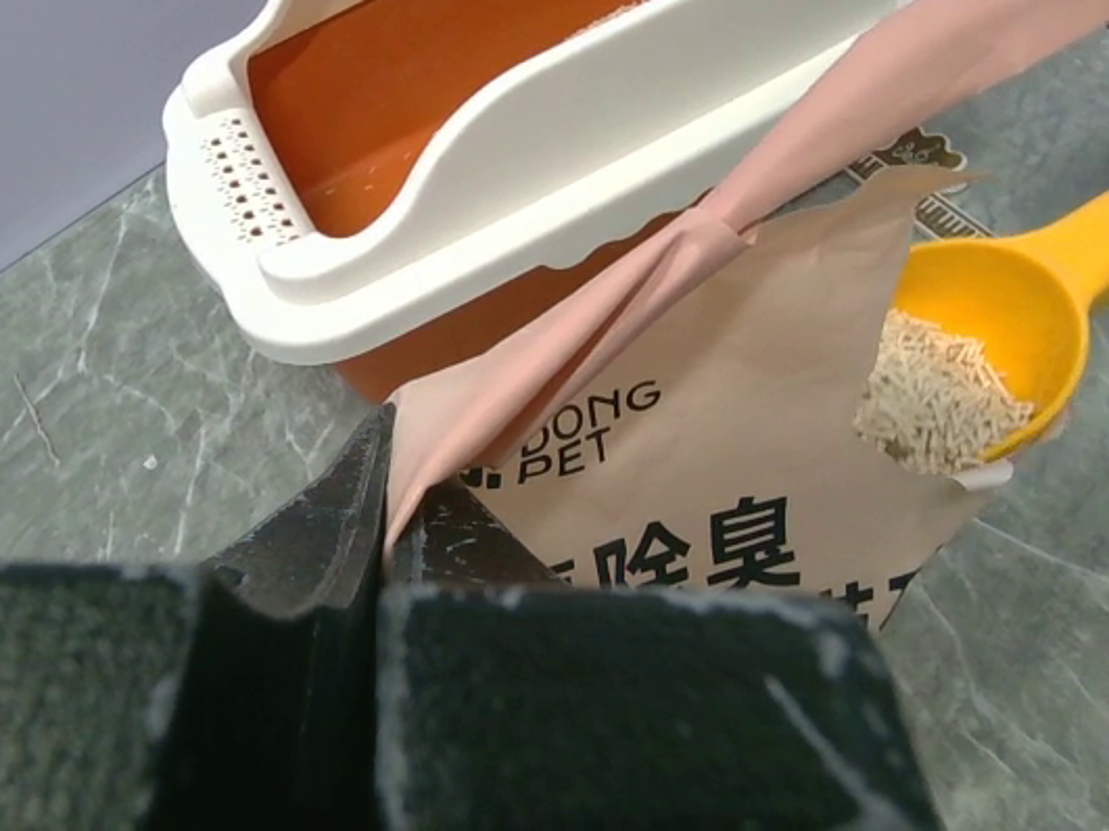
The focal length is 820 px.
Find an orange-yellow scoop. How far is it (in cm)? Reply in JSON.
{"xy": [1022, 293], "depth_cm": 20.9}
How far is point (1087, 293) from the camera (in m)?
0.20
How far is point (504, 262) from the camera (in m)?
0.36
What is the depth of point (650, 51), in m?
0.35
